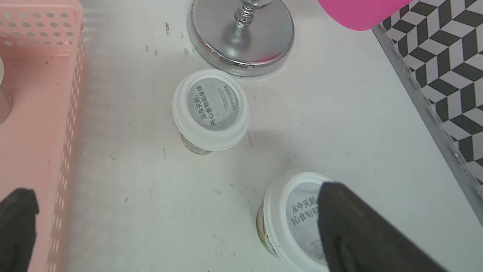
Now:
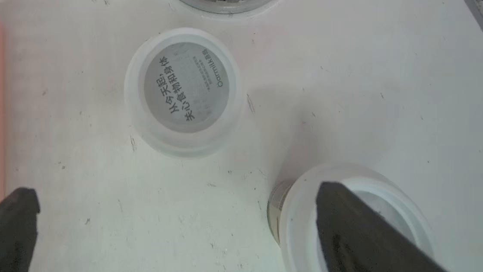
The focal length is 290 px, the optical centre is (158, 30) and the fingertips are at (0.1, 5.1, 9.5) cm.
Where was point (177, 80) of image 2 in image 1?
[207, 100]
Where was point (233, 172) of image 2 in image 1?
[233, 186]
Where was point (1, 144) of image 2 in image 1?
[76, 133]
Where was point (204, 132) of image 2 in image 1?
[222, 132]
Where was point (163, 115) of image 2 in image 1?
[197, 118]
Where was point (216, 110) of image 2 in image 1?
[229, 123]
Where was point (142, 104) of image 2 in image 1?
[185, 109]
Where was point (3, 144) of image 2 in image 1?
[76, 133]
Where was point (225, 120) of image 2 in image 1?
[235, 130]
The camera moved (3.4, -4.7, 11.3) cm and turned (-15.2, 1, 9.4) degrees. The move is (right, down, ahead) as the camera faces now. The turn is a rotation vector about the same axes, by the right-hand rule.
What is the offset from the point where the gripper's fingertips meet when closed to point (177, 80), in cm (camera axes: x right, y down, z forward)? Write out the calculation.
Match in image 1: (207, 100)
Lens distortion: small
With the camera's turn undone = (207, 100) rotated by (15.2, -1, -9.4) degrees = (205, 14)
Shift in y = 14 - 80 = -66 px
Pixels from centre = 14 - 30 = -16 px
Depth = (focal length · move down - pixels from centre · move ahead) / shift = (290 · (-4.7) - (-16) · 11.3) / (-66) = (-1363 - (-180.8)) / (-66) = -1182.2 / (-66) = 17.9 cm
Right of the camera ≈ 1.1 cm
Down from the camera ≈ 2.9 cm
Offset = (right, down, depth) - fingertips = (1.1, 2.9, 17.9) - (0.1, 5.1, 9.5) = (1.0, -2.2, 8.4) cm
Between the fingers? no
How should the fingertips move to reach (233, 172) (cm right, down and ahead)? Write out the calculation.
Match in image 1: (233, 186)
Lens distortion: small
With the camera's turn undone = (233, 186) rotated by (15.2, -1, -9.4) degrees = (237, 85)
Shift in y = 85 - 172 = -87 px
Pixels from centre = 85 - 30 = 55 px
Depth = (focal length · move down - pixels from centre · move ahead) / shift = (290 · (-4.7) - 55 · 11.3) / (-87) = (-1363 - 621.5) / (-87) = -1984.5 / (-87) = 22.8 cm
Right of the camera ≈ 5.8 cm
Down from the camera ≈ 10.4 cm
Offset = (right, down, depth) - fingertips = (5.8, 10.4, 22.8) - (0.1, 5.1, 9.5) = (5.7, 5.3, 13.3) cm
Between the fingers? no
